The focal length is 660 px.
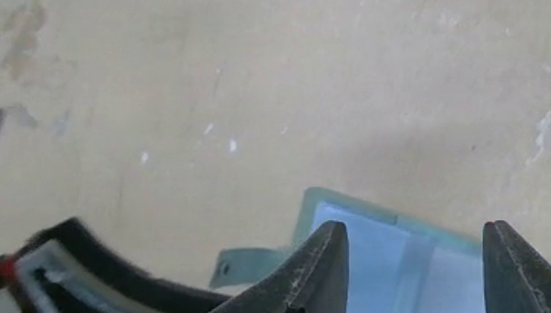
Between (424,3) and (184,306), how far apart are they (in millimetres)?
191

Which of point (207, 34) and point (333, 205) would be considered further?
point (207, 34)

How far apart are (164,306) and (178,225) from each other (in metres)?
0.151

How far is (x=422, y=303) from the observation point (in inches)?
12.80

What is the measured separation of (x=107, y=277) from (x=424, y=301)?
149 millimetres

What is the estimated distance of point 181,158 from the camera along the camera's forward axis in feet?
1.422

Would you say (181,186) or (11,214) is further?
(11,214)

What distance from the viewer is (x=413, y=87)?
0.342 m

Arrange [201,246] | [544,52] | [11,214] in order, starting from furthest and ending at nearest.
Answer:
[11,214], [201,246], [544,52]

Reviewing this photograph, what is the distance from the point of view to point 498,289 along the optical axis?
111mm

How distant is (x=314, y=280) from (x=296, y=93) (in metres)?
0.284

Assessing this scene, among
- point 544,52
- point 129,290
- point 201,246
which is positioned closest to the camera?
point 129,290

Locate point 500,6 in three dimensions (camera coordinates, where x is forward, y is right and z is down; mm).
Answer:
(316, 112, -75)

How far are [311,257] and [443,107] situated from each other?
230 millimetres

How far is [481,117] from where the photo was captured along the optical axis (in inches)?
12.54

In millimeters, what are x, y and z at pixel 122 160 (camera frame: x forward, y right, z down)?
(463, -96, 3)

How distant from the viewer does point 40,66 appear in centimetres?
51.6

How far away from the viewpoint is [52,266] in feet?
0.683

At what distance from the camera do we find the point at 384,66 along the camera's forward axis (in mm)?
353

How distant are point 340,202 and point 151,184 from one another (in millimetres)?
141

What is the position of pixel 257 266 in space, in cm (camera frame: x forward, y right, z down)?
(37.6, -0.8, 6.1)

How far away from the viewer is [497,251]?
116mm

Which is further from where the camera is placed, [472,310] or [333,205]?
[333,205]
